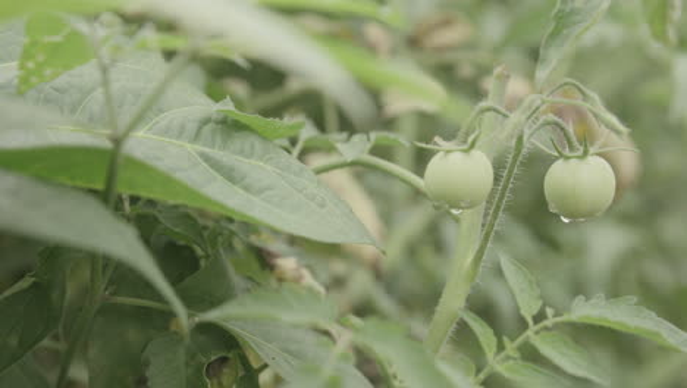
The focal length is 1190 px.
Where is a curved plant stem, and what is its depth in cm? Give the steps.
Location: (466, 237)
Opposite edges: (436, 351), (504, 69)
Apparent span = √((504 − 436)² + (351 − 69)²) = 290 px
Actual span ≈ 10.5 cm
Depth = focal length × actual span ÷ apparent span = 1190 × 10.5 ÷ 290 = 43.1 cm
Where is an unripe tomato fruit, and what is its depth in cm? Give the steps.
Location: (458, 178)
Opposite edges: (424, 180), (492, 177)
Apparent span = √((492 − 424)² + (180 − 177)²) = 68 px
Actual span ≈ 2.4 cm
Depth = focal length × actual span ÷ apparent span = 1190 × 2.4 ÷ 68 = 42.0 cm
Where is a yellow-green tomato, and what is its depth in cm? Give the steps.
Location: (580, 187)
Opposite edges: (545, 194), (614, 180)
Apparent span = √((614 − 545)² + (194 − 180)²) = 70 px
Actual span ≈ 2.5 cm
Depth = focal length × actual span ÷ apparent span = 1190 × 2.5 ÷ 70 = 42.5 cm
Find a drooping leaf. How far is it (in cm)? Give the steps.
Location: (278, 307)
Opposite edges: (200, 316), (335, 306)
Apparent span = √((335 − 200)² + (316 − 306)²) = 135 px
Actual span ≈ 4.0 cm
Depth = focal length × actual span ÷ apparent span = 1190 × 4.0 ÷ 135 = 35.3 cm
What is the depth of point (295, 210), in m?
0.38
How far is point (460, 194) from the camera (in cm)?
41.6
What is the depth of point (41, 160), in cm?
35.0
